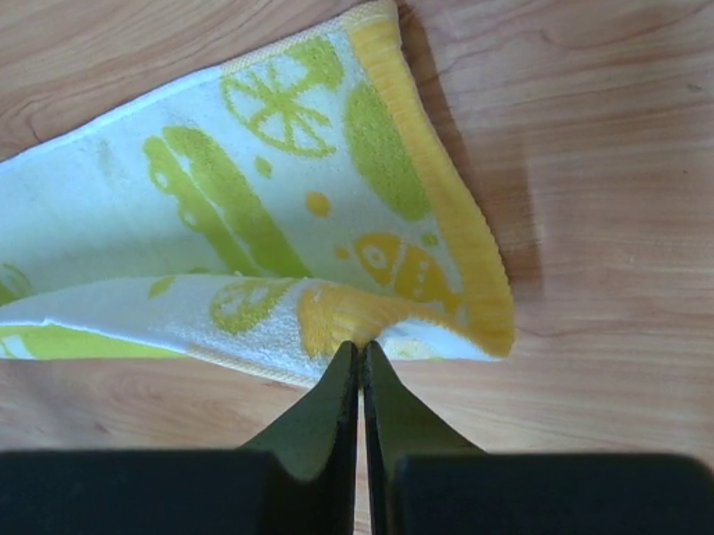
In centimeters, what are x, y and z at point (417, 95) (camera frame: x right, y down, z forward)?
(2.0, -5.6, 17.5)

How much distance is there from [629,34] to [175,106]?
0.168 meters

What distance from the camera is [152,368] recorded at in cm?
37.1

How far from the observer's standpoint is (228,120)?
0.703 feet

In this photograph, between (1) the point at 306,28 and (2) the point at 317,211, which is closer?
(1) the point at 306,28

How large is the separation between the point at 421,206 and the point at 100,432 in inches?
16.74

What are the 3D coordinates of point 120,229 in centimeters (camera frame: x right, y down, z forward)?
(-12.8, -2.0, 29.3)

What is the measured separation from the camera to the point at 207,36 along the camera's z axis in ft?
0.656

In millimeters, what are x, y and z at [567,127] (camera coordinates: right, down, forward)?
(64, -43, 162)

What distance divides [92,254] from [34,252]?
2.25 inches

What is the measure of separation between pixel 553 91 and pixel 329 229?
0.337 feet

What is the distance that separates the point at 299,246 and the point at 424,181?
7.1 centimetres

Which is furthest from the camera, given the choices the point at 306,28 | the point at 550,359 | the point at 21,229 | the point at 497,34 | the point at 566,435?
the point at 21,229

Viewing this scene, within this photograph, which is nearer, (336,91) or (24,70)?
(336,91)

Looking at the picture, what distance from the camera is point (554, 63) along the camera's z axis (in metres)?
0.154

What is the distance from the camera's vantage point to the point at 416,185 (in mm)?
194

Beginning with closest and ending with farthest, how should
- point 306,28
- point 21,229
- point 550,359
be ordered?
point 306,28, point 550,359, point 21,229

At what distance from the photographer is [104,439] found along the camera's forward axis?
1.619ft

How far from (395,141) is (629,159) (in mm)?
75

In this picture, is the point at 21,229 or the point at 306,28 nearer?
the point at 306,28

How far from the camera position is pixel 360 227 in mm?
216

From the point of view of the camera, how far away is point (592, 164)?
16.5 cm

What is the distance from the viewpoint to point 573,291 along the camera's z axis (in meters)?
0.193
